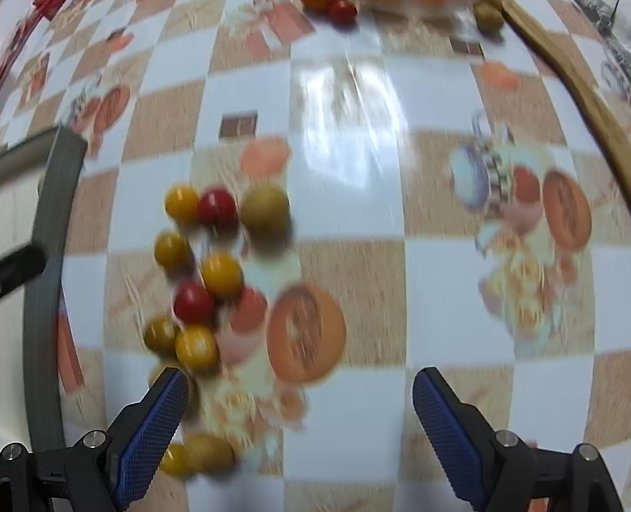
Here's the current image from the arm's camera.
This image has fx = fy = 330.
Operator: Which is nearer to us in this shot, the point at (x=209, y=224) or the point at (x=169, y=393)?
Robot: the point at (x=169, y=393)
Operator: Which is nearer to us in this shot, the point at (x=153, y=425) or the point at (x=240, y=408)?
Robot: the point at (x=153, y=425)
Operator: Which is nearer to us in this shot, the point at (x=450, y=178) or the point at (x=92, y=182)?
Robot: the point at (x=450, y=178)
